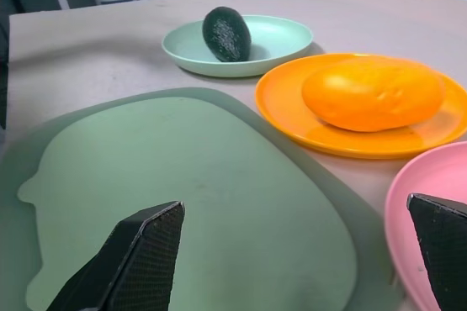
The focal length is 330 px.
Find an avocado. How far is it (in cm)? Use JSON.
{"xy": [225, 32], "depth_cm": 36.9}
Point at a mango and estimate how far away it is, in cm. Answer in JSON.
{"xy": [372, 92], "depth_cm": 24.4}
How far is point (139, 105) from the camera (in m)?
0.329
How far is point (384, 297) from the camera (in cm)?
17.1
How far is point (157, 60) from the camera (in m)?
0.420
